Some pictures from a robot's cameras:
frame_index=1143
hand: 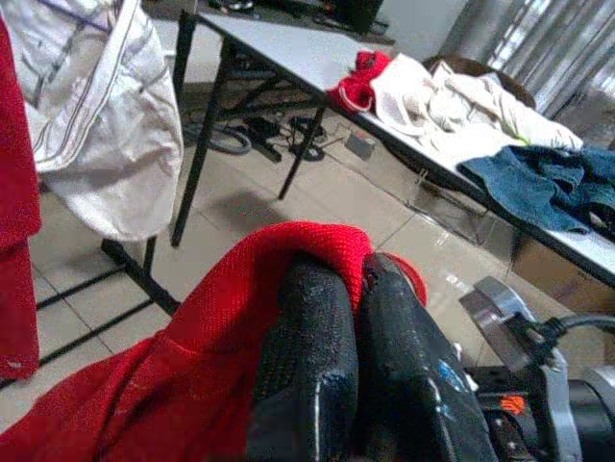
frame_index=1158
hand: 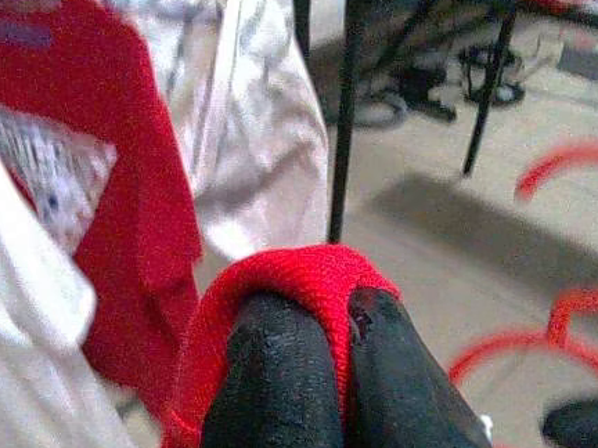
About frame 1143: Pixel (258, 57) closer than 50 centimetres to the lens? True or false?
false
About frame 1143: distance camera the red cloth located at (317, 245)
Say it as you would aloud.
eight centimetres
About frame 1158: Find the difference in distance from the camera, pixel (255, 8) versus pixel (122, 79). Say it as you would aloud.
eleven centimetres
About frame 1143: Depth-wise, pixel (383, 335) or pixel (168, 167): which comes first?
pixel (383, 335)
